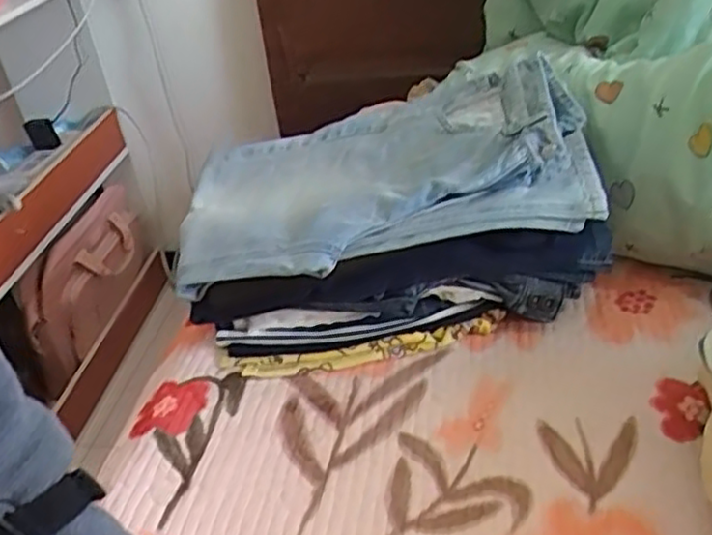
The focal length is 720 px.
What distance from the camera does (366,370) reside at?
0.83 metres

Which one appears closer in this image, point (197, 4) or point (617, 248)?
point (617, 248)

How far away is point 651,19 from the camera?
999 millimetres

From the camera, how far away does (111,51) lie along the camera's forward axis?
55.39 inches

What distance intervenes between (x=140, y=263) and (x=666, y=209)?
115.0cm

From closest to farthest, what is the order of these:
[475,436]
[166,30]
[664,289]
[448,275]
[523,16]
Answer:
[475,436] < [448,275] < [664,289] < [523,16] < [166,30]

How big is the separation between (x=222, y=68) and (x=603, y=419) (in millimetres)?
981

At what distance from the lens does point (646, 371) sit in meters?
0.80

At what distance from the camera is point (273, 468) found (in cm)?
72.3

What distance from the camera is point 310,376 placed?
82.3cm

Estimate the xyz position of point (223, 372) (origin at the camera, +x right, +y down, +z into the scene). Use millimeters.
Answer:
(-157, 125, 848)

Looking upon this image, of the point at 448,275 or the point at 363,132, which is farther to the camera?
the point at 363,132

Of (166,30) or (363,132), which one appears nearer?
(363,132)

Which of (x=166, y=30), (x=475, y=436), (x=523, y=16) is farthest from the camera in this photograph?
(x=166, y=30)

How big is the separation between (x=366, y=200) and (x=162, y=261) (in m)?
0.96

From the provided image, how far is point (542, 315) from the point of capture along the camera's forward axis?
0.83 meters

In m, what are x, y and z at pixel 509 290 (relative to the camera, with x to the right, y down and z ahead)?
(0.177, 0.027, 0.828)

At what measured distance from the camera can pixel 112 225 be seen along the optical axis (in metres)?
1.46

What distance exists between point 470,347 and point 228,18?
817 mm

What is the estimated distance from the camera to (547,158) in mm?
784

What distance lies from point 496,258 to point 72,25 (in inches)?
34.33

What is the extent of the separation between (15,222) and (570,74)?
86.1cm

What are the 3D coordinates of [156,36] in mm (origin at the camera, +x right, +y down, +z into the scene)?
(-381, -442, 1376)
